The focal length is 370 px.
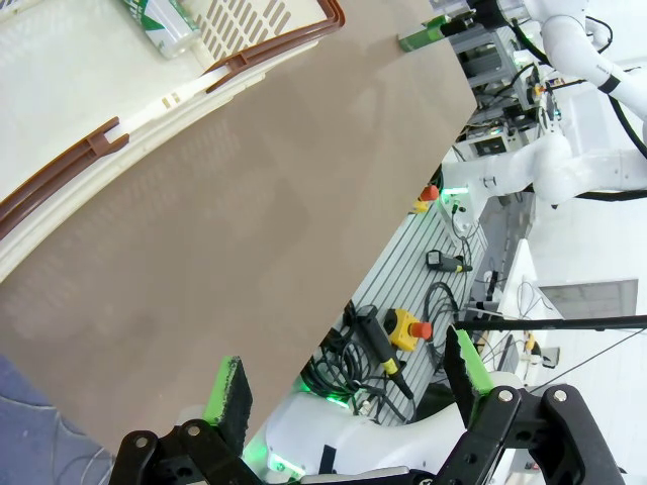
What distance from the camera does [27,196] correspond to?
0.412 feet

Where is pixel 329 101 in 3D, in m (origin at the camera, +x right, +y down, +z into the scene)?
(0.008, -0.238, 0.558)

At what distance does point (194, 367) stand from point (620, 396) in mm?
2125

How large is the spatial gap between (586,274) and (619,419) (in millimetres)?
1479

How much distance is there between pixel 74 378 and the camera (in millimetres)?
289

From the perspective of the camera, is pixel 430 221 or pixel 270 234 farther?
pixel 430 221

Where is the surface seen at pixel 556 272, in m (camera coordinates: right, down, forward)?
(2.015, 0.199, 2.747)

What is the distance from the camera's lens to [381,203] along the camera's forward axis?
2.083 feet

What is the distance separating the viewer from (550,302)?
43.00 inches

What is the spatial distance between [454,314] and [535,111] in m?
2.00

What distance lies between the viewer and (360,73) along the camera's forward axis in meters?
0.62

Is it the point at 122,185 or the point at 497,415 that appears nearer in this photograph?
the point at 497,415

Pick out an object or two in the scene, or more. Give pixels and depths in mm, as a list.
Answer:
- green-and-white can (163, 15): 318 mm

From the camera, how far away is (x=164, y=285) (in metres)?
0.37

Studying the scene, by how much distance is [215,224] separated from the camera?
0.42m

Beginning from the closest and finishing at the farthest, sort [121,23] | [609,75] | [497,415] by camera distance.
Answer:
1. [497,415]
2. [121,23]
3. [609,75]

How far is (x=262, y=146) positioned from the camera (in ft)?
1.53

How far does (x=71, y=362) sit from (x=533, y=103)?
280.0cm
